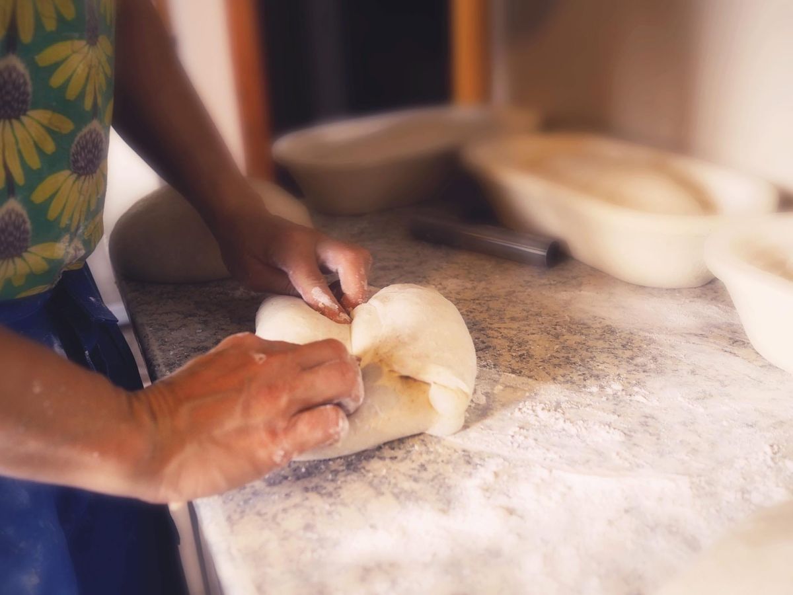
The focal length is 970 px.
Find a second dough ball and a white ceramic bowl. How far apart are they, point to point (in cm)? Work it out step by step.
Second dough ball: pixel (182, 235), depth ~ 95.5 cm
White ceramic bowl: pixel (615, 201), depth ~ 96.7 cm
Gap across the image ~ 42.9 cm
Depth gap = 96.7 - 95.5 = 1.2 cm
Total distance = sqrt(gap across the image**2 + depth gap**2) = sqrt(42.9**2 + 1.2**2) = 42.9 cm
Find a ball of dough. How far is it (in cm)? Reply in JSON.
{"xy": [391, 361], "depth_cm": 74.9}
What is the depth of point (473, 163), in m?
1.05
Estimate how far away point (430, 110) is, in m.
1.18
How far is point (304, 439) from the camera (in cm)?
66.7
